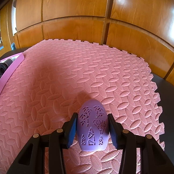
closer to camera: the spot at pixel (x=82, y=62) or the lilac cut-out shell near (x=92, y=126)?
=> the lilac cut-out shell near (x=92, y=126)
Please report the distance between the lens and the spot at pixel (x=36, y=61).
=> roughly 23.0 cm
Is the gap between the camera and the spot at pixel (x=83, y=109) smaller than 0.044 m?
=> no
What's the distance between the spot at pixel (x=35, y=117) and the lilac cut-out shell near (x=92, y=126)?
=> roughly 10.0 cm
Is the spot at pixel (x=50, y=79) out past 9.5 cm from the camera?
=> yes
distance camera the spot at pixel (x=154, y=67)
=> roughly 30.4 cm
